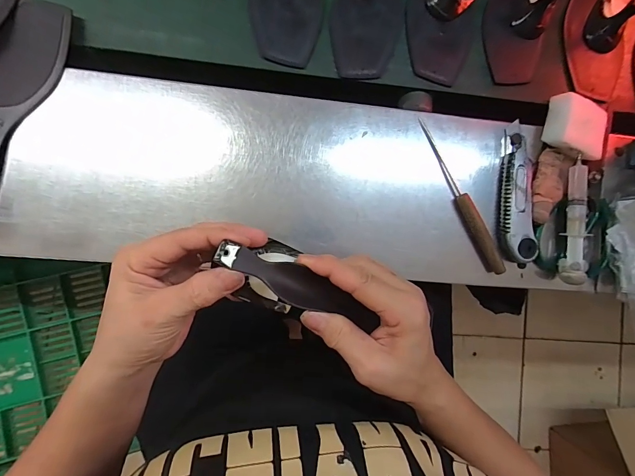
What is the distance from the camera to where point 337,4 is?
1.323ft

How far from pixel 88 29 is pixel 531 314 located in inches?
62.00

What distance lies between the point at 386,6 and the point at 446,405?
436 millimetres

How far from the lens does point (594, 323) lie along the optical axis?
3.474ft

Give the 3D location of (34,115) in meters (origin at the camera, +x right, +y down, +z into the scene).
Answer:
(-0.285, -0.124, 0.367)

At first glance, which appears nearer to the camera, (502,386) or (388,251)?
(388,251)

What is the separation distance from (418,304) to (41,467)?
0.29m

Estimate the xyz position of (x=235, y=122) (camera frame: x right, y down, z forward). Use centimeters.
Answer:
(-8.8, -12.6, 37.9)

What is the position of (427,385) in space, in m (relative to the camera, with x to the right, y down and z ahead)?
(0.081, 0.108, 0.247)

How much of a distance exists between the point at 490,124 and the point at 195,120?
1.115 ft

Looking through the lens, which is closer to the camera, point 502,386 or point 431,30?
point 431,30

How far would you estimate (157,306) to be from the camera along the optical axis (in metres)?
0.23

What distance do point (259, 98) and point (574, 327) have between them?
4.333 ft

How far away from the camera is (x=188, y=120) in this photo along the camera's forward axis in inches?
14.72

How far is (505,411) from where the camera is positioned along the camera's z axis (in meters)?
1.22

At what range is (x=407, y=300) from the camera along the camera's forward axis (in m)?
0.23

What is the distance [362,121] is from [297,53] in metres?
0.11

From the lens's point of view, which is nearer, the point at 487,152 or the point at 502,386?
the point at 487,152

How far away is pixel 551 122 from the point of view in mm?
380

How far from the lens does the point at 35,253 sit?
367 millimetres

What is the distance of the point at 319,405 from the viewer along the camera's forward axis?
1.158 feet
